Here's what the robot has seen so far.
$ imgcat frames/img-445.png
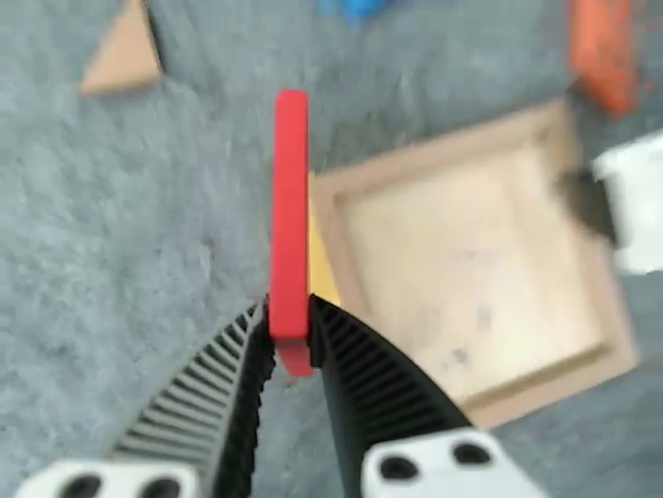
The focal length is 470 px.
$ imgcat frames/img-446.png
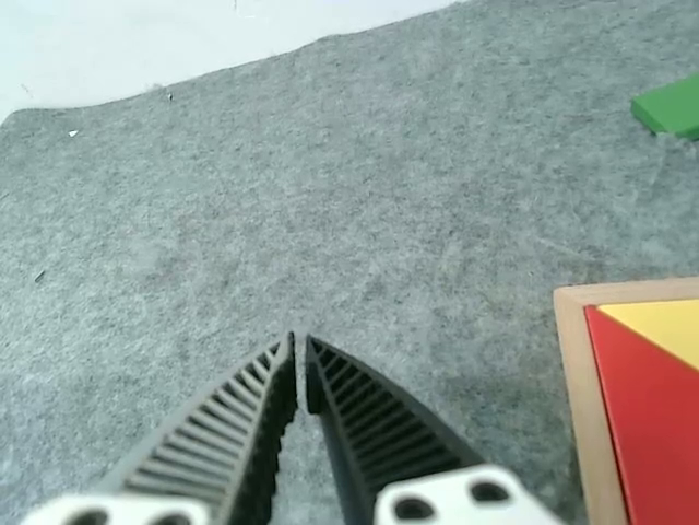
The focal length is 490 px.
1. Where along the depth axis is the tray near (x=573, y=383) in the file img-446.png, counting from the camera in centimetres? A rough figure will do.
17
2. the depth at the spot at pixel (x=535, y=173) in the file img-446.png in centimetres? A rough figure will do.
23
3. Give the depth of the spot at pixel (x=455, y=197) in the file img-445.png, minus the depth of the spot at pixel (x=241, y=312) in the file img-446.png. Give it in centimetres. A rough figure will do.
-5
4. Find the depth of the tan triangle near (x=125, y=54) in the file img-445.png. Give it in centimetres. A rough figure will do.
18
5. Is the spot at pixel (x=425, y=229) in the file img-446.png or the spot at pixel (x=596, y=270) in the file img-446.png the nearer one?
spot at pixel (x=596, y=270) in the file img-446.png
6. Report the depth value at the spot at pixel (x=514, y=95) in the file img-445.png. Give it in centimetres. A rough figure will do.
19
